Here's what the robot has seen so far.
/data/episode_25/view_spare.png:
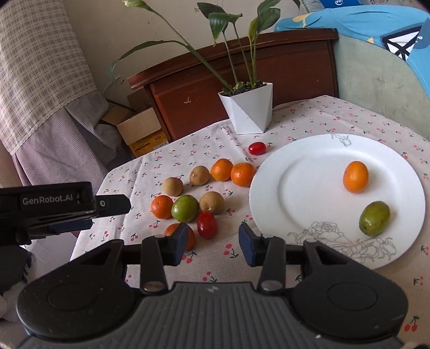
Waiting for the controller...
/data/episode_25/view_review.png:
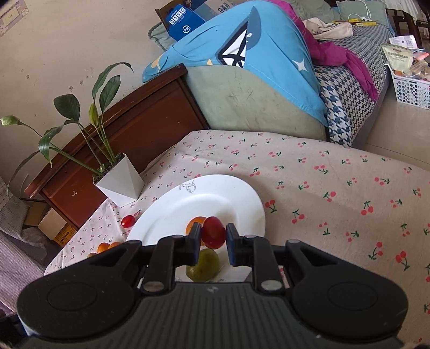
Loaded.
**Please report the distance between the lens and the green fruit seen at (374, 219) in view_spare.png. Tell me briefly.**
Depth: 4.7 in.

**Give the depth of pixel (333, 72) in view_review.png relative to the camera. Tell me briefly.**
Looks like 13.4 in.

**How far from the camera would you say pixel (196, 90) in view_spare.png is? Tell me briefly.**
It's 15.1 in away.

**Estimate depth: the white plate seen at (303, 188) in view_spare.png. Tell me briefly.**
The camera is 8.1 in from the white plate seen at (303, 188) in view_spare.png.

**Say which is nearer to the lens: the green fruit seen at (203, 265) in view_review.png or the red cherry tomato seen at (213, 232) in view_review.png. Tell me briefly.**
The red cherry tomato is nearer.

